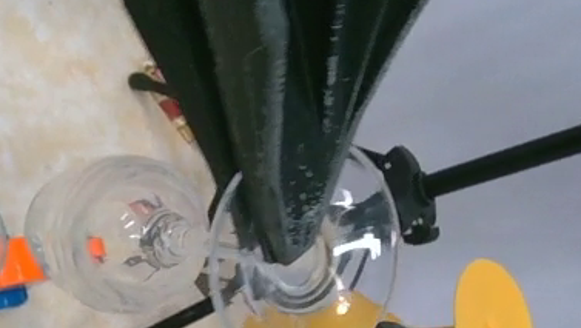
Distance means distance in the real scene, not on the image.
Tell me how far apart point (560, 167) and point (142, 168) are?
521mm

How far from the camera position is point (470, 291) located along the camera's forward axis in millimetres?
361

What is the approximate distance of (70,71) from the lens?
632mm

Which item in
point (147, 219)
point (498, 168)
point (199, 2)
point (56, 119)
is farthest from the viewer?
point (56, 119)

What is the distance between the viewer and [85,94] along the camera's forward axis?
640 mm

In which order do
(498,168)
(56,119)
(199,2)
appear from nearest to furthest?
(199,2) < (498,168) < (56,119)

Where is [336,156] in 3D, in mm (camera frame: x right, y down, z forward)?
(11, -2, 183)

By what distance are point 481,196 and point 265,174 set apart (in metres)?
0.591

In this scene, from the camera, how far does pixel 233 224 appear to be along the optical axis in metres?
0.180

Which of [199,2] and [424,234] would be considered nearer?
[199,2]

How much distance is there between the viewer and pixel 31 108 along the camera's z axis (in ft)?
1.896

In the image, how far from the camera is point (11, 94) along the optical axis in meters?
0.563

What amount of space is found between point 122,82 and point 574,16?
17.00 inches

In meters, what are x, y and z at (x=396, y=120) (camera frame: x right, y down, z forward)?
(0.110, -0.044, 0.753)

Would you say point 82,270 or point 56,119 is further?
point 56,119

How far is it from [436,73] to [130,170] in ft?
1.693

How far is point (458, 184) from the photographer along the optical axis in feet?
1.655

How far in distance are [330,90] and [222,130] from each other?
1.10 inches

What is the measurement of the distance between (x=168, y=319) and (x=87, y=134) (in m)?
0.222

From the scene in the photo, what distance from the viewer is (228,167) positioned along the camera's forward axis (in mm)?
172

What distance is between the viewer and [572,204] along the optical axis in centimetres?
68.3

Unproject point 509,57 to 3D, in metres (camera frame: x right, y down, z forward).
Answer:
(0.206, -0.100, 0.695)
